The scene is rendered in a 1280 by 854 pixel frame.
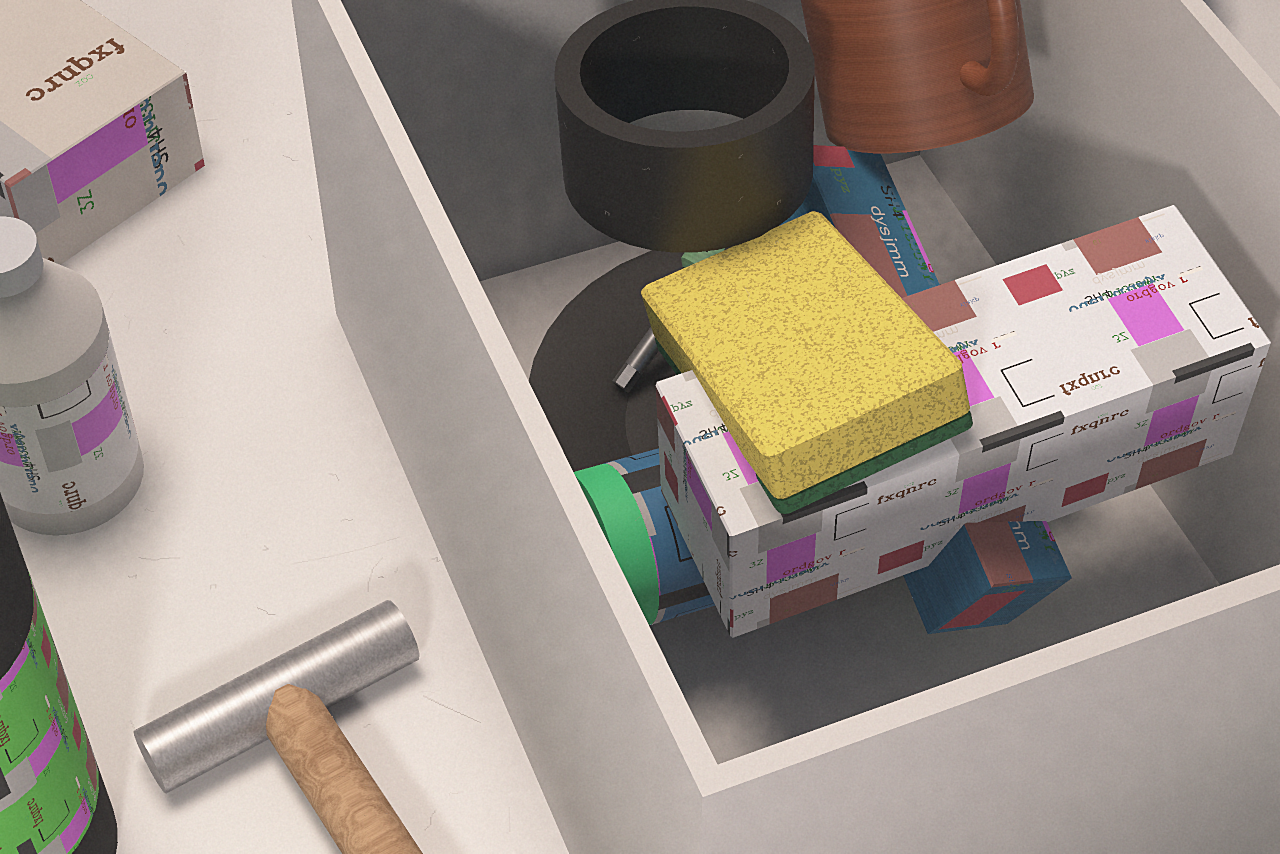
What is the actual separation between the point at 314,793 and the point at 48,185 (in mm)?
324

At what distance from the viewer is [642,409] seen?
94.4 cm

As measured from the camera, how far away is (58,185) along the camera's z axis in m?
0.97

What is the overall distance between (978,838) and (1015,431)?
0.14 m

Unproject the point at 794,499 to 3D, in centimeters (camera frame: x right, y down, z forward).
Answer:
(5.1, 2.4, 71.7)

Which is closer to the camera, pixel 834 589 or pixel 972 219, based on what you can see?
pixel 834 589

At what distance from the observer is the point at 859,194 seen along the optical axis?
0.84m

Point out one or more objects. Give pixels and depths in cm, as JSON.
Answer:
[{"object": "box", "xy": [1047, 438], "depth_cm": 74.7}]

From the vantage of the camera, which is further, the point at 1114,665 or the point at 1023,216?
the point at 1023,216

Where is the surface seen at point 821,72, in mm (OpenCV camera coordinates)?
(71, -138, 845)

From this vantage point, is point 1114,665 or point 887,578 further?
point 887,578

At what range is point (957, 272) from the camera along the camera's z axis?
100.3cm

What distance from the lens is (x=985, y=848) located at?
2.252 feet

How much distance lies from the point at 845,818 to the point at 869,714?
44mm

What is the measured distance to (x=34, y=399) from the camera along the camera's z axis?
83.9 centimetres

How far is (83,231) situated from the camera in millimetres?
1002

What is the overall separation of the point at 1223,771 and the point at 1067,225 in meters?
0.29

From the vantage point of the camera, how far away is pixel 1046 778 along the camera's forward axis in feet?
2.18
